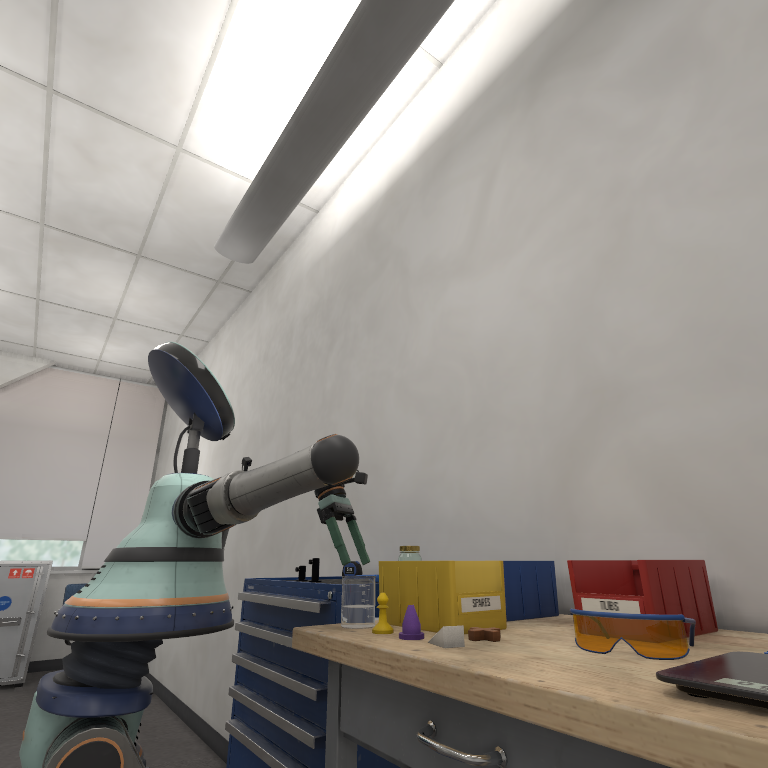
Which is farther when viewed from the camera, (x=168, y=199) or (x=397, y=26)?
(x=168, y=199)

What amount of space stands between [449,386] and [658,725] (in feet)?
4.38

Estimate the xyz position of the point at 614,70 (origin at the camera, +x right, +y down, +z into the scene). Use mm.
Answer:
(685, -932, 1395)

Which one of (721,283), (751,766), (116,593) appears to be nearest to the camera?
(751,766)

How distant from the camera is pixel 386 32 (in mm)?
1586

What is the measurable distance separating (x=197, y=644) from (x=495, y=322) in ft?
10.48

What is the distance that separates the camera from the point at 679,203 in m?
1.15

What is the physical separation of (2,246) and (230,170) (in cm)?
203.9

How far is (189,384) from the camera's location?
111.6 centimetres

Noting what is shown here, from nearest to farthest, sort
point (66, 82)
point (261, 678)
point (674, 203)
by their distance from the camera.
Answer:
point (674, 203), point (261, 678), point (66, 82)

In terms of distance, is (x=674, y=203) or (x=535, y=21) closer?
(x=674, y=203)

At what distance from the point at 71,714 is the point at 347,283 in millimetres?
2115

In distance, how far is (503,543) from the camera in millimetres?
1370

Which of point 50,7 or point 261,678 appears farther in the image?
point 50,7

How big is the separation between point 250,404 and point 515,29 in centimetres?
270.2

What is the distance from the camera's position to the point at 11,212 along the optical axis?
3143mm

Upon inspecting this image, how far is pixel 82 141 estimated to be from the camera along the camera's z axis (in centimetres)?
261.6

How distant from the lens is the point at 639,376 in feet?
3.75

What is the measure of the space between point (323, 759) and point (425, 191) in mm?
2041

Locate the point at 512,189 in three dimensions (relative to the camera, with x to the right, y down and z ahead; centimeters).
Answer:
(45.1, -68.3, 164.8)

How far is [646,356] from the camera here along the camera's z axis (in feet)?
3.74

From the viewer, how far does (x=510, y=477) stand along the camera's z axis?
4.587 ft

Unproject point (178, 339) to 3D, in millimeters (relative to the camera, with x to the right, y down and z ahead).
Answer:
(-2156, -467, 4923)
